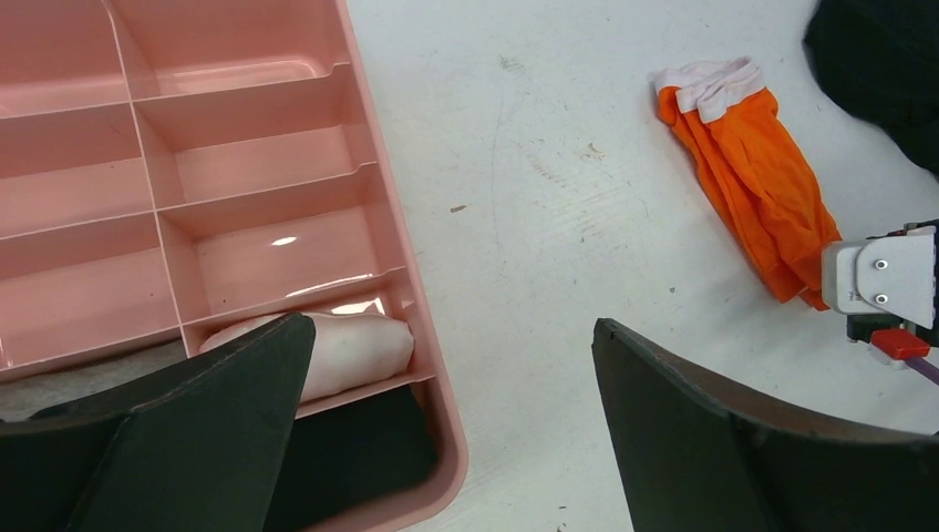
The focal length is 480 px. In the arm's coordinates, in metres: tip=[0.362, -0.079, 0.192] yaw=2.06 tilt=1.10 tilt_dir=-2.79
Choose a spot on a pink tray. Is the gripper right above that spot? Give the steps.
Pink tray: at (200, 207)
Spot straight below the gripper: (400, 344)
Gap right in the picture: about -0.110 m
Gap up in the picture: about 0.069 m
Picture right, in the arm's axes = (cos(yaw), sin(yaw)) = (cos(2.06), sin(2.06)) = (-0.470, 0.883)
Picture up, in the arm's axes = (-sin(yaw), cos(yaw)) = (-0.883, -0.470)
Move = gap right * picture right + gap up * picture up = -0.110 * (-0.470, 0.883) + 0.069 * (-0.883, -0.470) = (-0.009, -0.130) m
Target = tip + move = (0.362, -0.079) + (-0.009, -0.130) = (0.353, -0.209) m
Distance to move = sqrt((-0.009)^2 + (-0.130)^2) = 0.130 m
Lined up (within 0.02 m)? 0.130 >= 0.02, so no
